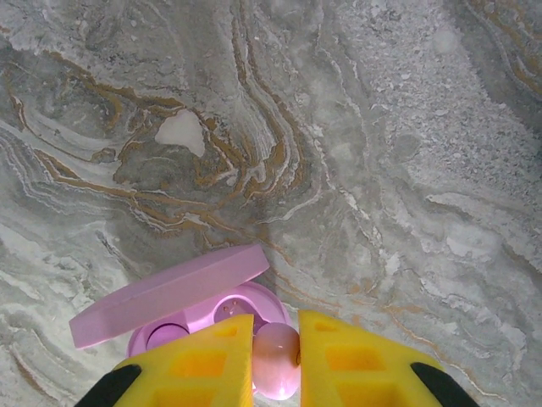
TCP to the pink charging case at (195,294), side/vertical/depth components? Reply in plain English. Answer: The move that takes the tool tip to the pink charging case at (195,294), in its own frame, is 0.8 in to the left, 0.6 in up and 0.2 in back.
